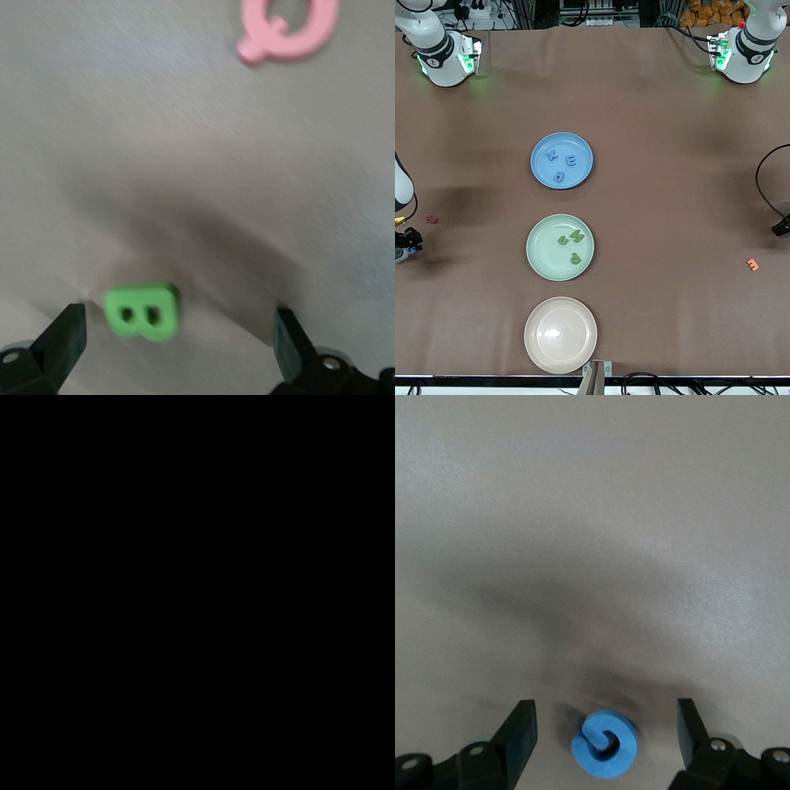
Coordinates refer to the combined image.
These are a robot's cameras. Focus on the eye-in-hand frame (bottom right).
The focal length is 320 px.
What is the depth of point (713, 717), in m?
0.161
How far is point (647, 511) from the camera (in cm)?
16.0
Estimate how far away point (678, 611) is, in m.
0.160
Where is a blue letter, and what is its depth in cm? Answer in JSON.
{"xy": [604, 744], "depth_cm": 15.7}
